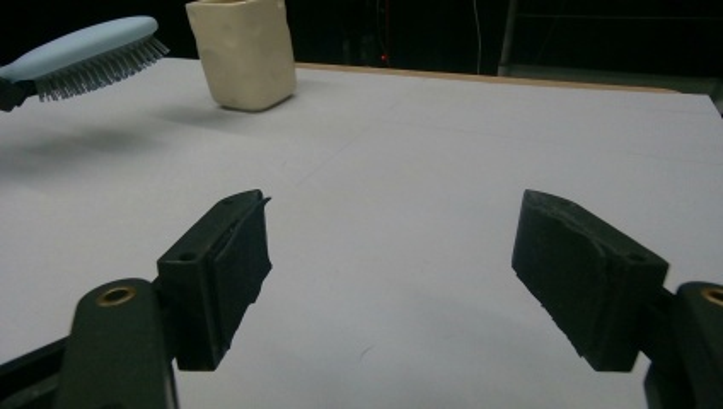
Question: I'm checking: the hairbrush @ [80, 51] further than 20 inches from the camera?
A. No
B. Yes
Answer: A.

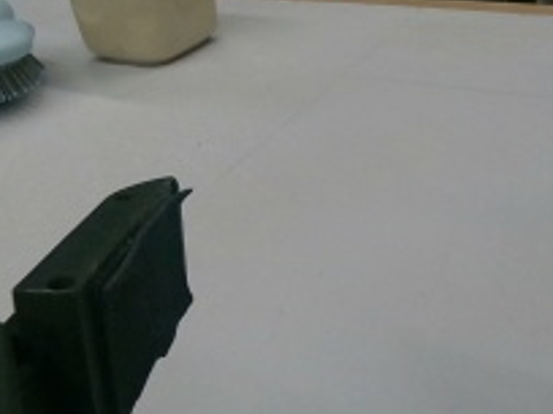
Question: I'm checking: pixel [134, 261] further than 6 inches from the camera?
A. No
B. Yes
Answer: A.

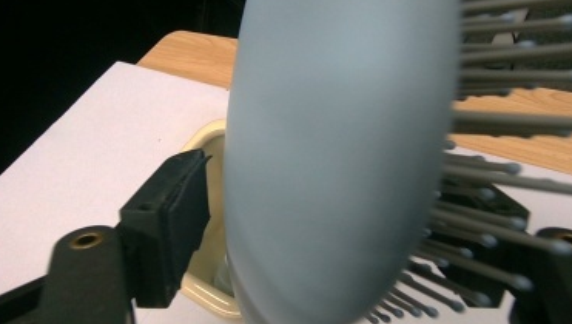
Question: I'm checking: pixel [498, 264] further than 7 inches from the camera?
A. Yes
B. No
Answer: B.

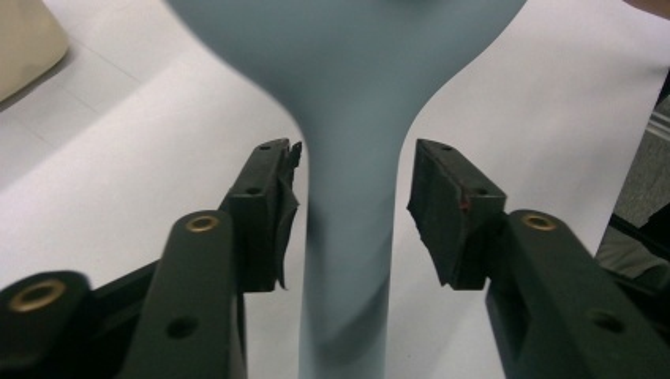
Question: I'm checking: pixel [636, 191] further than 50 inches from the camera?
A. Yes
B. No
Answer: B.

